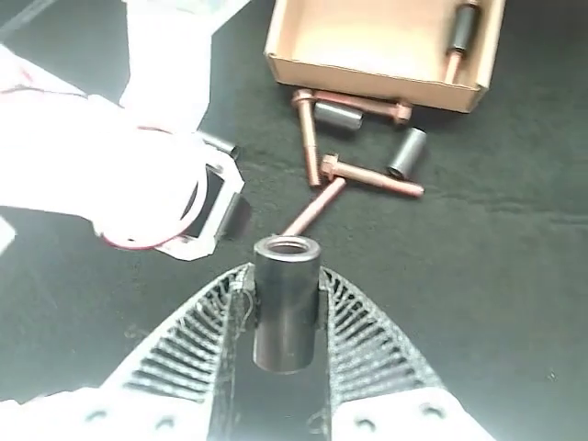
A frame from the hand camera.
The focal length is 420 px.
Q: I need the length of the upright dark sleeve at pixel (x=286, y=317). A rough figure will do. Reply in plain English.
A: Maybe 0.04 metres.
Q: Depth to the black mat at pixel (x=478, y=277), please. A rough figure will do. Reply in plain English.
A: It's 0.29 metres away.
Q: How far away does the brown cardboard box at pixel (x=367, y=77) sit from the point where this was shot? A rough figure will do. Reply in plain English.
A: Its depth is about 0.29 metres.
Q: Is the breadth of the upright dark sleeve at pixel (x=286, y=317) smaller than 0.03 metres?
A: yes
